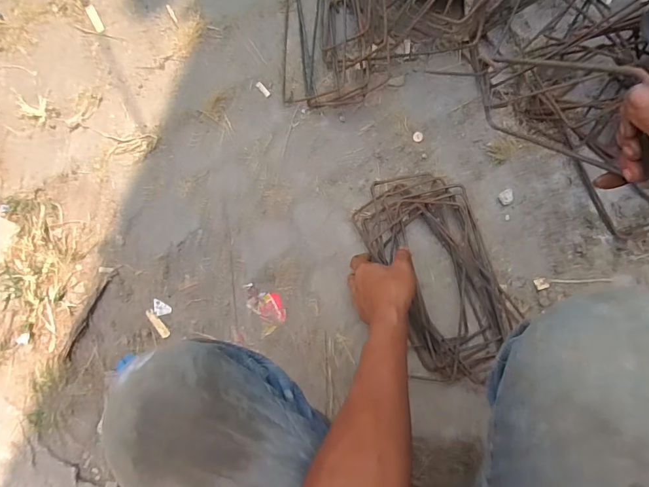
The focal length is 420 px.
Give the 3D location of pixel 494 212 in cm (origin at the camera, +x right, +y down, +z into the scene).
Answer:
(25.0, -4.6, 60.1)

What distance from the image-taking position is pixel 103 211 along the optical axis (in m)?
0.742

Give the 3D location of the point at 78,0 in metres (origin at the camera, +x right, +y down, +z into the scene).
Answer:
(-0.447, -0.442, 0.786)

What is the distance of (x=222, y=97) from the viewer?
70.9 cm

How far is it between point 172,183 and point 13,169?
12.06 inches

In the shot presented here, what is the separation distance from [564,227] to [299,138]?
16.47 inches

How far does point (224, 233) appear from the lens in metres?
0.681

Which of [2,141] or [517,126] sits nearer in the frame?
[517,126]

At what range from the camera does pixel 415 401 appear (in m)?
0.612

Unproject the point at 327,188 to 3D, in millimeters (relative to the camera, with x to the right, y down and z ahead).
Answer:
(5, -87, 659)

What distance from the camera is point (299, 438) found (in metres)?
0.362

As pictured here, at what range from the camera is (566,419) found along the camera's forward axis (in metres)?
0.209

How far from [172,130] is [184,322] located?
1.062ft

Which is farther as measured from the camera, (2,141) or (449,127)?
(2,141)

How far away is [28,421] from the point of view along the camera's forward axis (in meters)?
0.715

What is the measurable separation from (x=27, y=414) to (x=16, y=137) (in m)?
0.477

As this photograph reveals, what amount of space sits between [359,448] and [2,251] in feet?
2.474

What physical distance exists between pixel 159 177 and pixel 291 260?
0.270 metres

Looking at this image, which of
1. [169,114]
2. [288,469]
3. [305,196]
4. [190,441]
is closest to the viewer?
[190,441]

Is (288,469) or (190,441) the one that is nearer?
(190,441)

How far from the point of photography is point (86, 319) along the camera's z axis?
0.735 meters

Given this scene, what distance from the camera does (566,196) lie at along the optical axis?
584mm

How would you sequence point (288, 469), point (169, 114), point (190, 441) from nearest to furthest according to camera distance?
point (190, 441) → point (288, 469) → point (169, 114)
